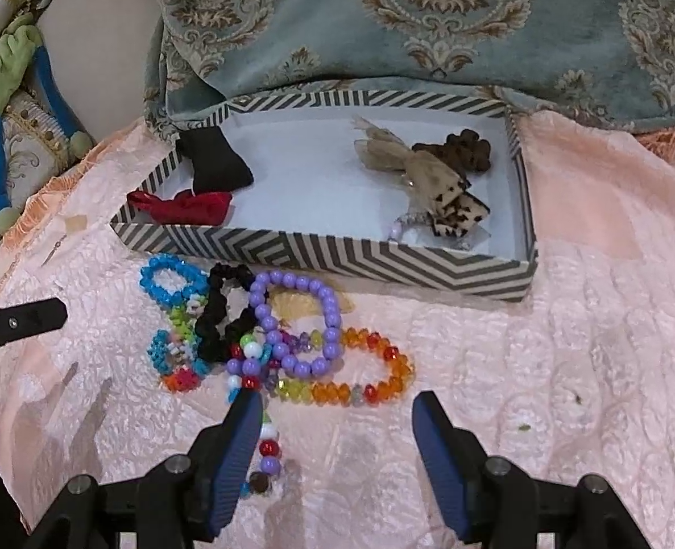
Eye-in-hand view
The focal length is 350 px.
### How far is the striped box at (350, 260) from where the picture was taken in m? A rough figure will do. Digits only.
0.20

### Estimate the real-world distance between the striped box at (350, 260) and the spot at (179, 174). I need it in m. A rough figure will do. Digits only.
0.24

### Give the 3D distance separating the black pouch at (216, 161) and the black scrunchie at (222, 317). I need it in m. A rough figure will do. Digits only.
0.17

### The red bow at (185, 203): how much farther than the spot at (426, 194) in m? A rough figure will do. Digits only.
0.06

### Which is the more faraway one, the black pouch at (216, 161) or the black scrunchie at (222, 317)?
black pouch

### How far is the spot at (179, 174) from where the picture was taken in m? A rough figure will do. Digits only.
0.33

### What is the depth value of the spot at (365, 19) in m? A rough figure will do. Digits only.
0.33

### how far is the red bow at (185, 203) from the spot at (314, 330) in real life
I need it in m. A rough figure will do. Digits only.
0.17

